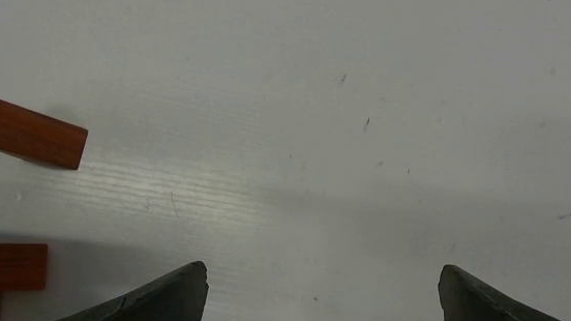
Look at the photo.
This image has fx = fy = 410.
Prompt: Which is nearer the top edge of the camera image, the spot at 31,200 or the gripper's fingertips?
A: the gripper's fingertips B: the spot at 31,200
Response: B

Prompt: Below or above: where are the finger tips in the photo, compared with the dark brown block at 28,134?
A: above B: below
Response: B

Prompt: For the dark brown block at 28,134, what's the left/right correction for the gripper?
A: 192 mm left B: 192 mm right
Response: A

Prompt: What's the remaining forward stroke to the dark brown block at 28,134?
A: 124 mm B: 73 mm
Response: A

